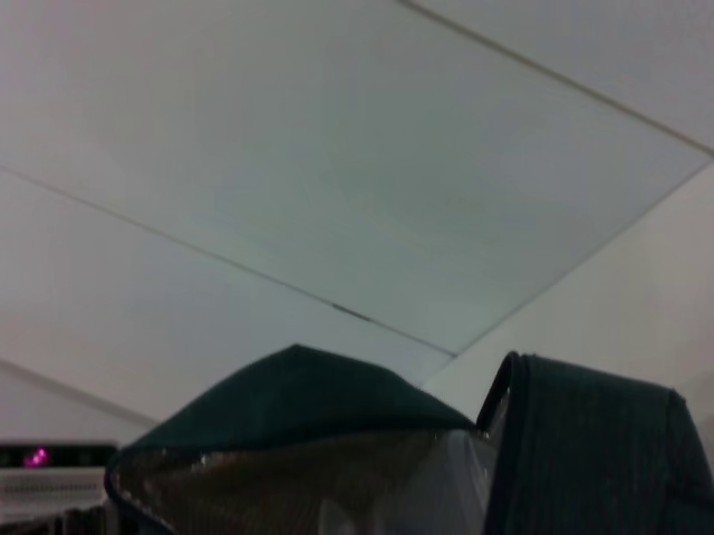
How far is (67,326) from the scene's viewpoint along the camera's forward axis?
0.95 m

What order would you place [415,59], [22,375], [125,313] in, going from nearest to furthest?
[415,59]
[125,313]
[22,375]

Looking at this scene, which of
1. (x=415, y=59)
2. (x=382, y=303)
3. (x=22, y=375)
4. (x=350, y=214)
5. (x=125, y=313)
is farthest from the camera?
(x=22, y=375)

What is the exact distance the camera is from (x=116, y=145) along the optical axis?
561 millimetres

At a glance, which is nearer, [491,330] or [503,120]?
[503,120]

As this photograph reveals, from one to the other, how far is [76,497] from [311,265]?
28.1cm

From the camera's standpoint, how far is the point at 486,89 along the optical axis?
1.371 ft

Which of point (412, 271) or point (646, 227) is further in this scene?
point (412, 271)

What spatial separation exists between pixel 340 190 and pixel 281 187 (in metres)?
0.05

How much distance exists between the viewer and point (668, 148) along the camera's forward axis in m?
0.42

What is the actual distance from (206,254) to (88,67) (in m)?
0.22

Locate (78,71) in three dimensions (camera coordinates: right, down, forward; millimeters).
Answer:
(-210, -146, 502)

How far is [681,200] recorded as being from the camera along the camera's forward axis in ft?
1.45

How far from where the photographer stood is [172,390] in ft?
3.43

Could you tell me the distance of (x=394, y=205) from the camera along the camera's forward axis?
1.714ft

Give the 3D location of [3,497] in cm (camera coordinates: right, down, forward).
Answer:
(-21.2, 13.4, 40.0)

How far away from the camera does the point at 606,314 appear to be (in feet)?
1.65

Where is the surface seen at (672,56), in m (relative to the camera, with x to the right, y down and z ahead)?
(0.168, -0.117, 0.374)

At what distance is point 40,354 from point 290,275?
0.65 metres

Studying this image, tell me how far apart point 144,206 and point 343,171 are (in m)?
0.22

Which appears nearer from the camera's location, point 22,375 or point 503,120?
point 503,120

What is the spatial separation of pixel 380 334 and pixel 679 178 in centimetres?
34.2

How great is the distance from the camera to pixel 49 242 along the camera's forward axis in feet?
2.44
